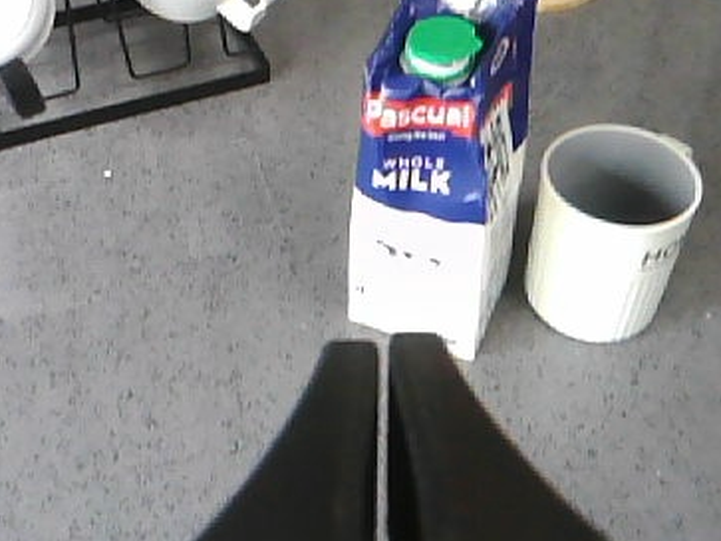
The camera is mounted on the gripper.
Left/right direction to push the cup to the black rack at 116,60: left.
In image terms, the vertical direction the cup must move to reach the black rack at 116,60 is up.
